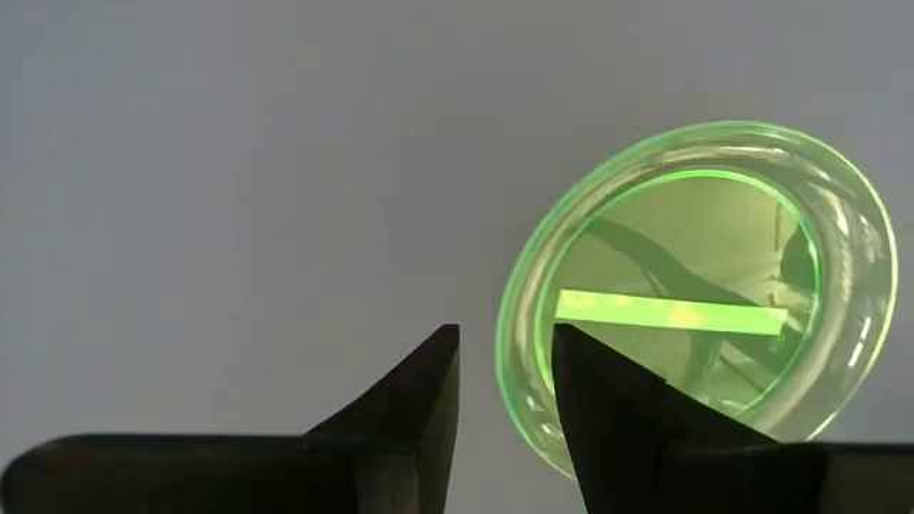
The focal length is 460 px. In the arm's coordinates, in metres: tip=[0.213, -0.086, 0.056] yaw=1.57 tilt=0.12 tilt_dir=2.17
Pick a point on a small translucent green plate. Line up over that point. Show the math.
Small translucent green plate: at (686, 286)
Where the gripper would land: (469, 259)
Gap right in the image ~ 0.090 m
Gap up in the image ~ -0.015 m
Image right, in the arm's axes = (cos(yaw), sin(yaw)) = (cos(1.57), sin(1.57)) = (0.001, 1.000)
Image up, in the arm's axes = (-sin(yaw), cos(yaw)) = (-1.000, 0.001)
Move = gap right * image right + gap up * image up = 0.090 * (0.001, 1.000) + (-0.015) * (-1.000, 0.001) = (0.015, 0.090) m
New position = tip + move = (0.213, -0.086) + (0.015, 0.090) = (0.228, 0.004) m
Distance to move = sqrt(0.015**2 + 0.090**2) = 0.091 m
Lined up before moving (within 0.02 m)? 0.091 >= 0.02, so no
